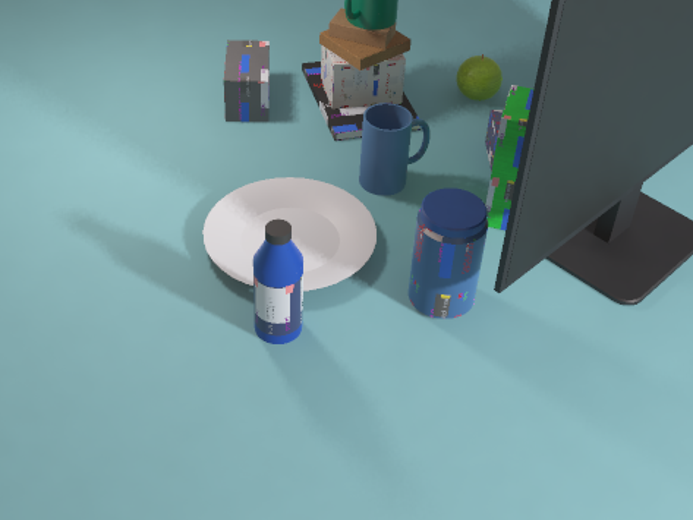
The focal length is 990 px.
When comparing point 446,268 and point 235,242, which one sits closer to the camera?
point 446,268

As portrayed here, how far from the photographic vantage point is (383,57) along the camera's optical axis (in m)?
1.50

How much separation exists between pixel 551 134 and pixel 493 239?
0.37m

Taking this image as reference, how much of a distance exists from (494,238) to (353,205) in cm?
20.0

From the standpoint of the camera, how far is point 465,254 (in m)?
1.16

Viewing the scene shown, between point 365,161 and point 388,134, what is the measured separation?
2.67 inches

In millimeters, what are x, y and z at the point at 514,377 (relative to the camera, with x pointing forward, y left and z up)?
(1174, -201, -140)

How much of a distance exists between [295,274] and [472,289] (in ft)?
0.76

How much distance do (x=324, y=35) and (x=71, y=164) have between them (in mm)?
424

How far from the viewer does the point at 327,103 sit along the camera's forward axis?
5.103 feet

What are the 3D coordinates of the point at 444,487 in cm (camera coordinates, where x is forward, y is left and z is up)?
(105.8, -10.5, -24.2)

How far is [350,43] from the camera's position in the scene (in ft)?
4.91

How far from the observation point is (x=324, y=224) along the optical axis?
4.448ft

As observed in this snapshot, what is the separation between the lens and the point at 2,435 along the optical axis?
108.5 cm

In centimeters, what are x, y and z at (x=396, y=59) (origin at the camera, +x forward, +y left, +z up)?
(150.7, -7.7, 30.9)

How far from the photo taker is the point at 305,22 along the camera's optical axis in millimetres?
1767

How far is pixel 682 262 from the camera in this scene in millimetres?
1326

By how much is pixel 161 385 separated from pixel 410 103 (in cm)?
67.8

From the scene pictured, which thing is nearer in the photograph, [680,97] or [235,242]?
[680,97]

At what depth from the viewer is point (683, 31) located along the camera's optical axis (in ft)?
3.68
